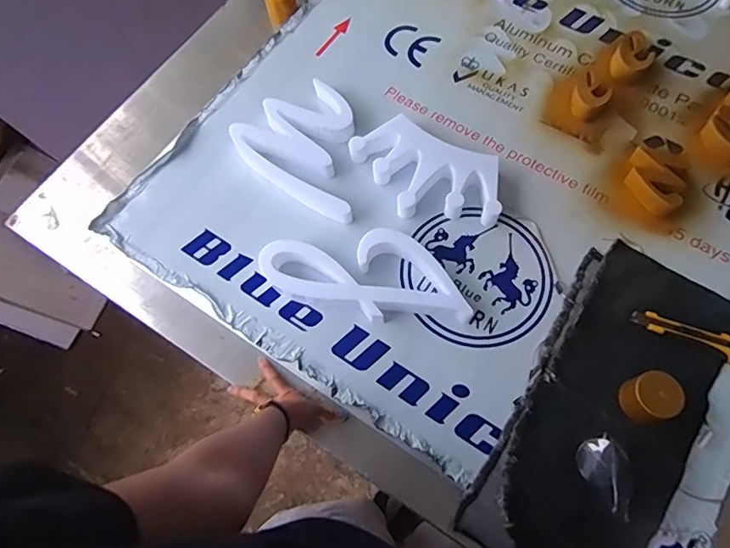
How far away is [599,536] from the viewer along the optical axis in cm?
61.6

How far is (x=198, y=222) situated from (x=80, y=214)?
248mm

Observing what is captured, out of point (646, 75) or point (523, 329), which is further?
point (646, 75)

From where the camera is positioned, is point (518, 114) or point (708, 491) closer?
point (708, 491)

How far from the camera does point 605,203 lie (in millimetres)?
805

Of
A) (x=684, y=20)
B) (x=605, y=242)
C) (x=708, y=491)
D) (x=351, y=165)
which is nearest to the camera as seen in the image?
(x=708, y=491)

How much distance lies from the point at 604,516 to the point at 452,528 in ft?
0.662

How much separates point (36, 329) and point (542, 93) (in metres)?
1.696

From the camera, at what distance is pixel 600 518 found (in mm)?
620

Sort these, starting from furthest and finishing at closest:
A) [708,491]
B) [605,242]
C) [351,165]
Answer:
[351,165] → [605,242] → [708,491]

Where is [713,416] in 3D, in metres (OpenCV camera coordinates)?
(0.504, 0.205, 0.667)

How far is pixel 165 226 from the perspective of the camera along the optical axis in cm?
87.1

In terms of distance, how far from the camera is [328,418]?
723 mm

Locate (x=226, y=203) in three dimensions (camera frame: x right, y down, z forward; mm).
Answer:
(-249, -129, 878)

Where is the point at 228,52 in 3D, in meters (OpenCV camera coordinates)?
(-0.284, -0.465, 1.014)

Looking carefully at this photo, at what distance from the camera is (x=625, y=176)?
0.813m

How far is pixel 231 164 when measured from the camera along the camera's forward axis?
0.901 m

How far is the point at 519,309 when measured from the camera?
75.3 cm

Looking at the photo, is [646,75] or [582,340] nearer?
[582,340]

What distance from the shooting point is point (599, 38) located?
945mm

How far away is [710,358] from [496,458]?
13.93 inches

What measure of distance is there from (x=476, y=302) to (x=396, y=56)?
0.540 m

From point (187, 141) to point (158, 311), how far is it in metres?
0.330
